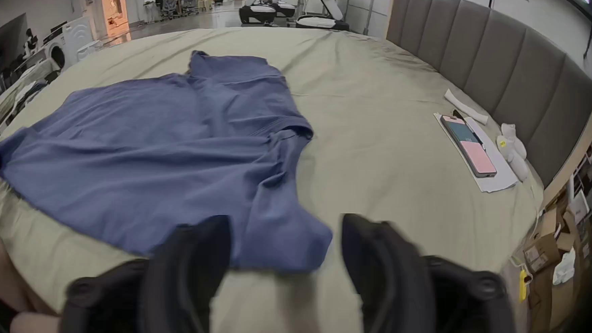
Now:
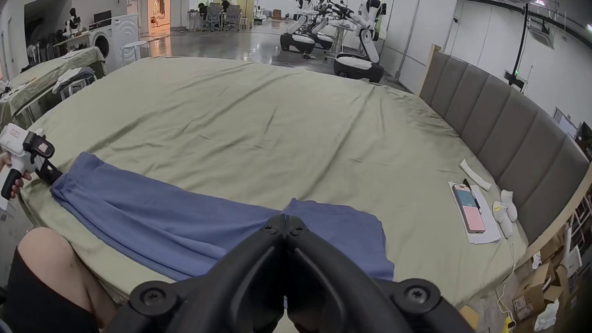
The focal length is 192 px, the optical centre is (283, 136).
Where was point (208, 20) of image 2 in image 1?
[165, 8]
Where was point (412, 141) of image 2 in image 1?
[378, 73]
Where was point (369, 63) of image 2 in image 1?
[332, 21]
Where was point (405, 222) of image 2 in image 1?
[374, 167]
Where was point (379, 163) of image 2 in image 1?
[329, 95]
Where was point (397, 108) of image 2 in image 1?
[358, 47]
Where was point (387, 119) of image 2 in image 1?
[344, 55]
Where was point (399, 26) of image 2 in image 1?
out of view
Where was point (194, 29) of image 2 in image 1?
[153, 21]
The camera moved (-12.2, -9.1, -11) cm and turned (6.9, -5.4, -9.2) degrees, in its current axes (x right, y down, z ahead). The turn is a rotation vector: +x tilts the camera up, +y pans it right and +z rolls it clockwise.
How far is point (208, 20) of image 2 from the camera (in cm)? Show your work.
Match in image 1: (165, 8)
Lens distortion: too large to triangulate
Depth ≈ 557.6 cm
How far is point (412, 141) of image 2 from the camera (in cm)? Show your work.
Match in image 1: (378, 73)
Lens distortion: too large to triangulate
Depth ≈ 57.9 cm
